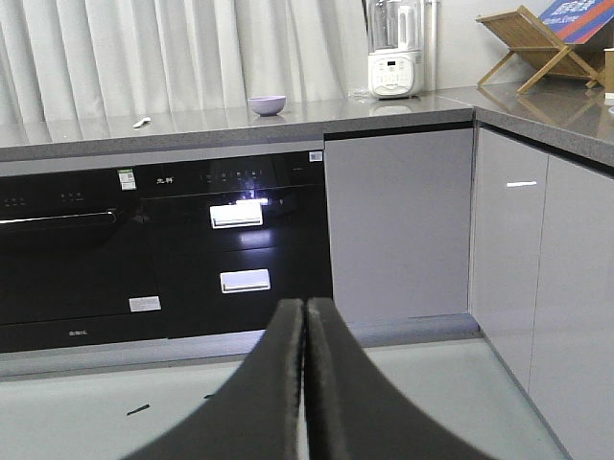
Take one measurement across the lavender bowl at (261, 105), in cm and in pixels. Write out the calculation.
True span ≈ 11.8 cm
Edges: (248, 105), (283, 105)
Span in the image = 283 - 248 = 35 px
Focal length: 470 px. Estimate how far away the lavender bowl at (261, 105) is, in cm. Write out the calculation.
Distance = focal length * true span / span in the image = 470 * 11.8 / 35 = 158.5 cm
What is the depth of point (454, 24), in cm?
193.7
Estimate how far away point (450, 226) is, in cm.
155.6
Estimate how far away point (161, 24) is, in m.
1.906
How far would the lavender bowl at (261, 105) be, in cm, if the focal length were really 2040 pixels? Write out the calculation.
Distance = focal length * true span / span in the image = 2040 * 11.8 / 35 = 687.8 cm
